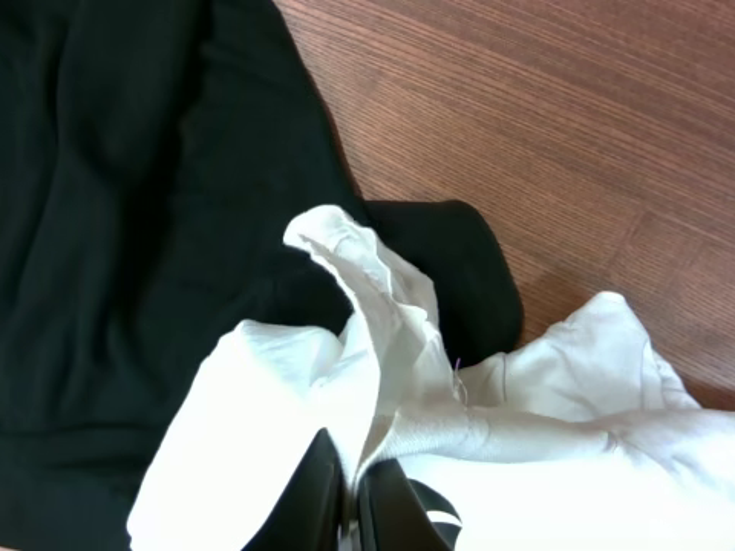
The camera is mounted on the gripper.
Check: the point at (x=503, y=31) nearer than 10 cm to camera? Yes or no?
no

